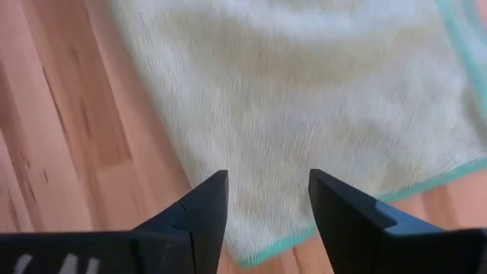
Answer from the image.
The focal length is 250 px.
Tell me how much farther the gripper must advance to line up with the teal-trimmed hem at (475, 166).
4.3 centimetres
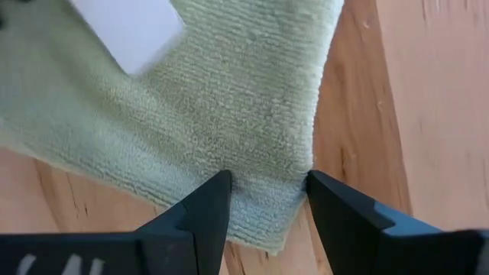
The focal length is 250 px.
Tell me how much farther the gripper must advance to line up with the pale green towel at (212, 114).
0.8 centimetres
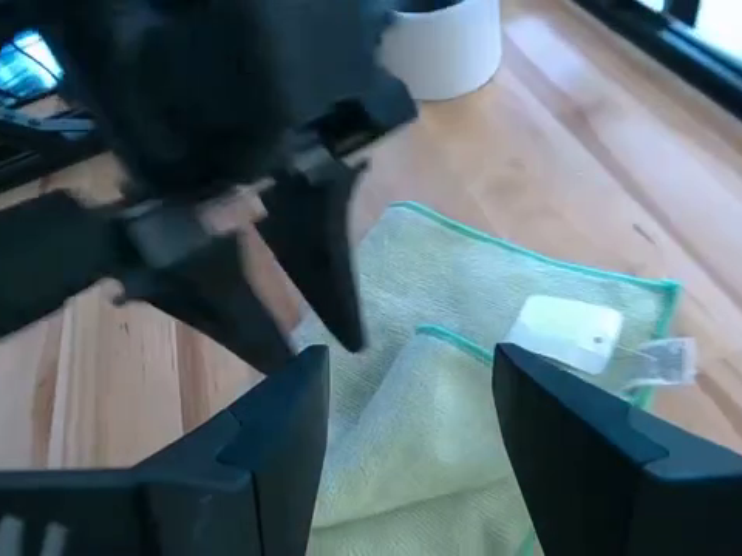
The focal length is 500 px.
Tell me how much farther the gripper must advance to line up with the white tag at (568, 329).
15.4 centimetres
